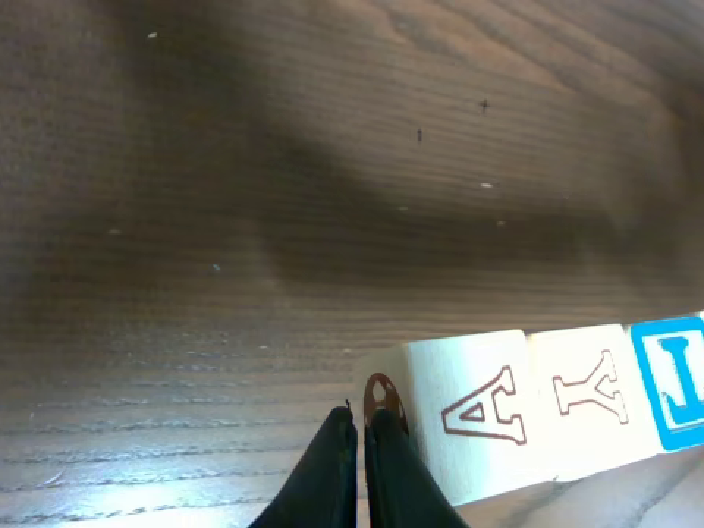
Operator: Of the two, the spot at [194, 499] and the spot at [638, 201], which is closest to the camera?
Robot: spot at [194, 499]
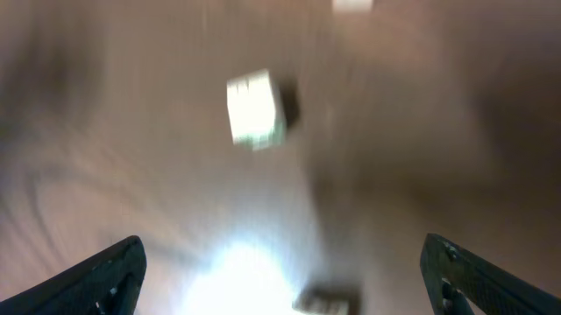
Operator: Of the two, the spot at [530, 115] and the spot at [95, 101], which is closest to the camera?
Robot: spot at [530, 115]
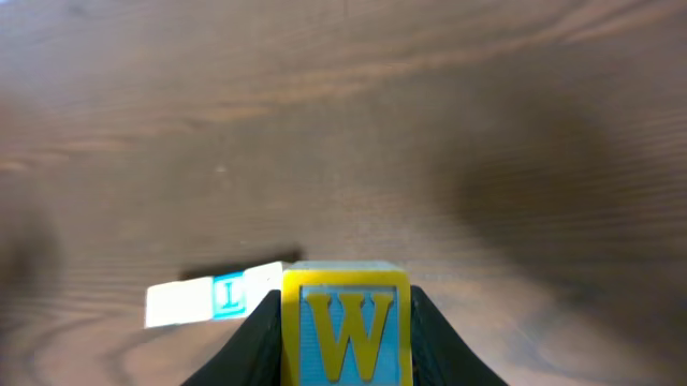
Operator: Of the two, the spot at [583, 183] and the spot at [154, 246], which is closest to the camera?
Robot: spot at [583, 183]
